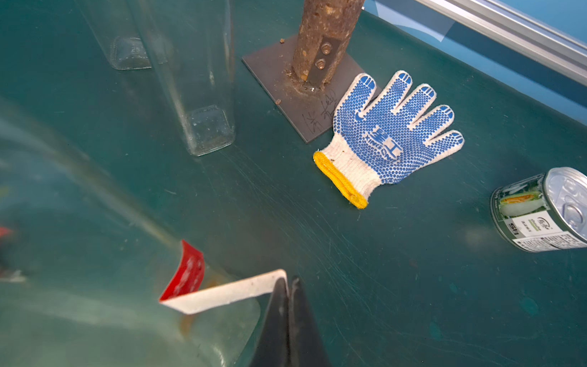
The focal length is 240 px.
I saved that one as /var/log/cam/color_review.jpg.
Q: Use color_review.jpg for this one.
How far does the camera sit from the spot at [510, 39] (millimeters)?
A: 332
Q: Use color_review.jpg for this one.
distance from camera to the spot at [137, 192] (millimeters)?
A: 232
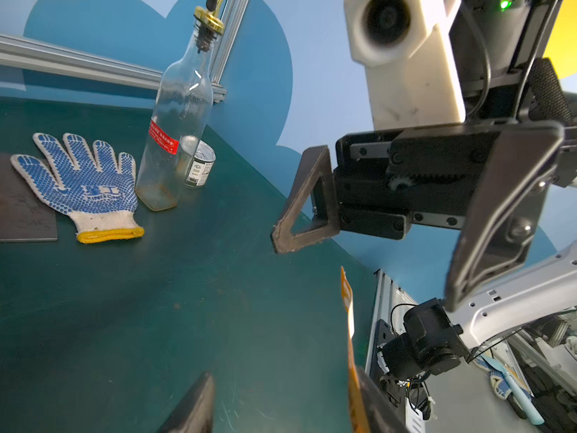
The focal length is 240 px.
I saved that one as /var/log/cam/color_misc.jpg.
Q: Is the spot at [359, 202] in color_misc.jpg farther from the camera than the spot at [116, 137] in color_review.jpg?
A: No
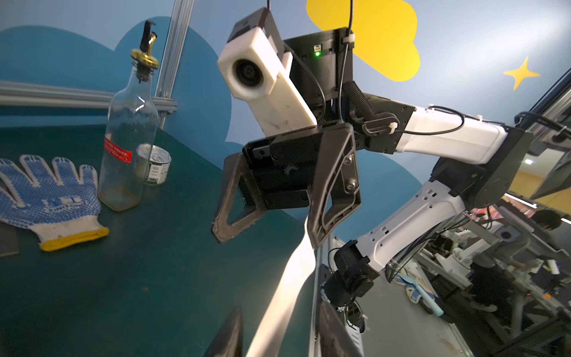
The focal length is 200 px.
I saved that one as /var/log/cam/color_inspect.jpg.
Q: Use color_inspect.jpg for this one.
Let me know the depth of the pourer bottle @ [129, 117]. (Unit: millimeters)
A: 301
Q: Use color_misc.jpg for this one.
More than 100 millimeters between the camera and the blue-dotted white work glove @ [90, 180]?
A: Yes
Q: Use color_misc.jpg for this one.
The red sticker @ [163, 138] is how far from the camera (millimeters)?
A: 328
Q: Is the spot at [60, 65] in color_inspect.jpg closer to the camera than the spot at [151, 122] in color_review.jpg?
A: No
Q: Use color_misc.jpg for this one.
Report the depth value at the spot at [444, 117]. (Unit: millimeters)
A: 139
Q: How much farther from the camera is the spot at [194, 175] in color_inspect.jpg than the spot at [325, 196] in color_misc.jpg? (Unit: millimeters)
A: 408
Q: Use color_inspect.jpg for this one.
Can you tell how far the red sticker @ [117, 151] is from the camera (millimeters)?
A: 319
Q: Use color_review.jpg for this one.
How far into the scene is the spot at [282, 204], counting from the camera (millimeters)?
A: 260
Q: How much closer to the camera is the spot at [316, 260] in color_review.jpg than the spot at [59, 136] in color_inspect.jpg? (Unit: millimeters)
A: 182
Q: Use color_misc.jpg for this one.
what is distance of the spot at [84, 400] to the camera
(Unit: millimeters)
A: 193
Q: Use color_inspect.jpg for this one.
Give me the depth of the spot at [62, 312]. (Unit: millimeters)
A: 235
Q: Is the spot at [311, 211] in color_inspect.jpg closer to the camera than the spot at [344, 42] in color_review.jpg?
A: Yes
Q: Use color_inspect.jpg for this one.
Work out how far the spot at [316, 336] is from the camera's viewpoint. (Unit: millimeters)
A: 390
